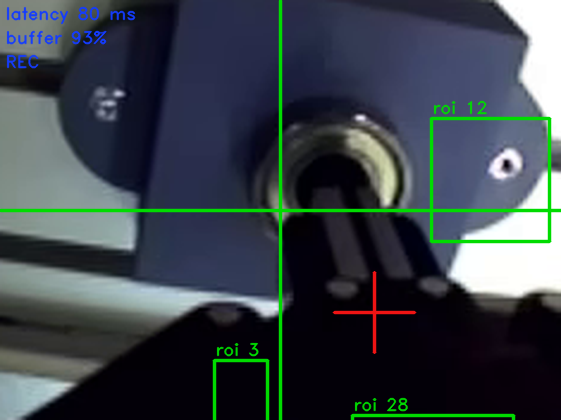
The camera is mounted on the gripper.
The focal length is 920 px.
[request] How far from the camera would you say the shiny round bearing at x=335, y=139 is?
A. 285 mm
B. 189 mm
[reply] B
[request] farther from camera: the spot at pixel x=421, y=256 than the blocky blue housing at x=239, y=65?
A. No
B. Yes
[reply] A
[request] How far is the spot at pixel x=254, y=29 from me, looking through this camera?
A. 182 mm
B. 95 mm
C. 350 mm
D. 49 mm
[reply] A
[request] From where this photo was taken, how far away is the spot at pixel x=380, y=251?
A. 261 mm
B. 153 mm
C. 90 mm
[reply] B
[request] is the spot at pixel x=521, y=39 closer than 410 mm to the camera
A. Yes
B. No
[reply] A
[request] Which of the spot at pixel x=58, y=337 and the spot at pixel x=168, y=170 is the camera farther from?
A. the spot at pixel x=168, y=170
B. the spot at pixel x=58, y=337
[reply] B
